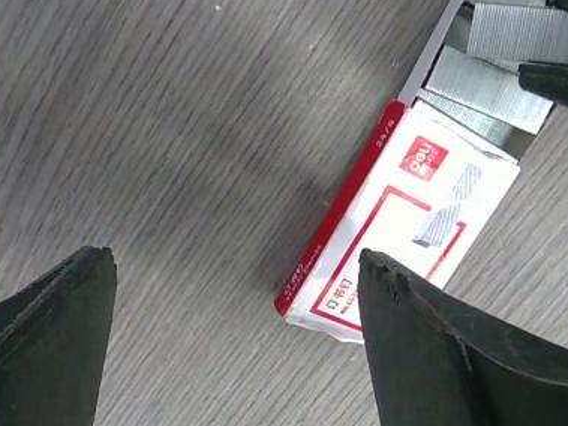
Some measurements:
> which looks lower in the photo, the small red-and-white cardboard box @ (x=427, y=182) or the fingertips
The fingertips
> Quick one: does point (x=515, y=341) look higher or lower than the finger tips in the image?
Lower
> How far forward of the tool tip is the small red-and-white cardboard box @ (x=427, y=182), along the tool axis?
Around 0.019 meters
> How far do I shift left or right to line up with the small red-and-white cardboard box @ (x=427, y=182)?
Right: 0.051 meters
